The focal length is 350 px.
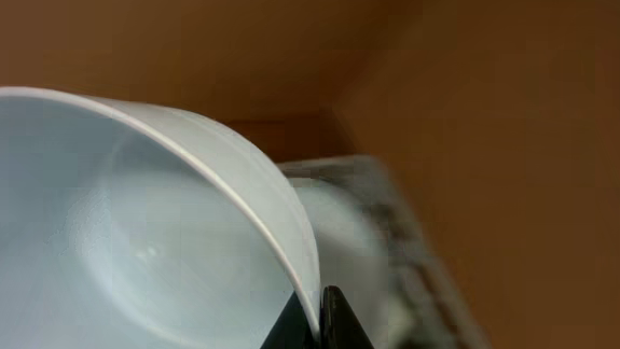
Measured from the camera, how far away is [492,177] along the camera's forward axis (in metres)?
0.41

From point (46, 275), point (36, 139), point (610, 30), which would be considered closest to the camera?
point (36, 139)

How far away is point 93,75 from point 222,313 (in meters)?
0.30

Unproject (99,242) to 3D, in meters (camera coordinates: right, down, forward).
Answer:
(-0.085, 0.028, 0.142)

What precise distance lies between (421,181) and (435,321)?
184mm

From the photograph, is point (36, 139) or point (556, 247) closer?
point (36, 139)

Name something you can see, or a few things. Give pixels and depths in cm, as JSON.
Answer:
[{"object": "pale blue bowl", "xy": [115, 239], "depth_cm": 14.3}]

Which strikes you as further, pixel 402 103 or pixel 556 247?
pixel 402 103

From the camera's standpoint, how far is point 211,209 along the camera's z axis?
0.434 ft

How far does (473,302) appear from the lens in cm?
45.2

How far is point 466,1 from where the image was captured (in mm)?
393

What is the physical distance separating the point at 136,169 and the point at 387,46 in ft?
1.37

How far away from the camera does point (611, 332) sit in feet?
1.15

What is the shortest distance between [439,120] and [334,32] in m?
0.17

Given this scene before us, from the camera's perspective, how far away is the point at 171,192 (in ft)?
0.44

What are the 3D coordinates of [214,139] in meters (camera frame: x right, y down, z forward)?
(-0.026, -0.010, 0.096)

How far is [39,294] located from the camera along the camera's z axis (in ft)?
0.43

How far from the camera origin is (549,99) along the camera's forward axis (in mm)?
352
